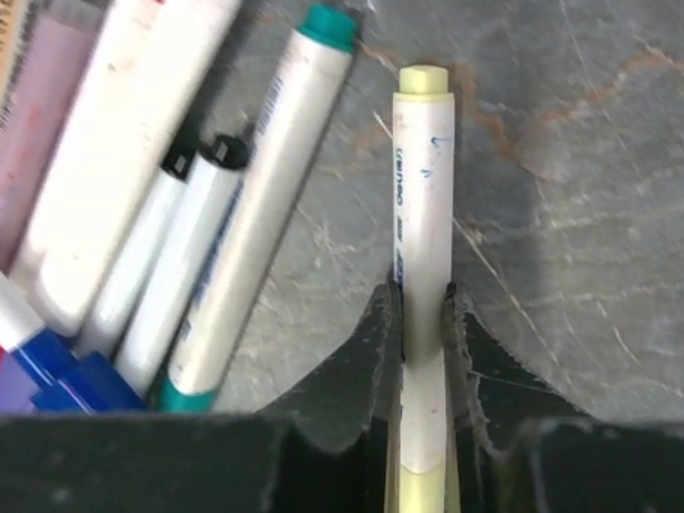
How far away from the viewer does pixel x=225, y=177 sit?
approx. 141 mm
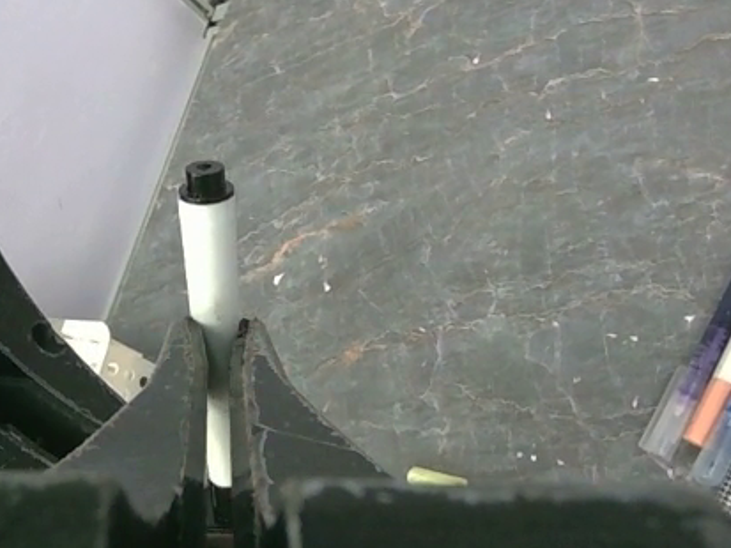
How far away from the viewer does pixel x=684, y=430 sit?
approx. 371 mm
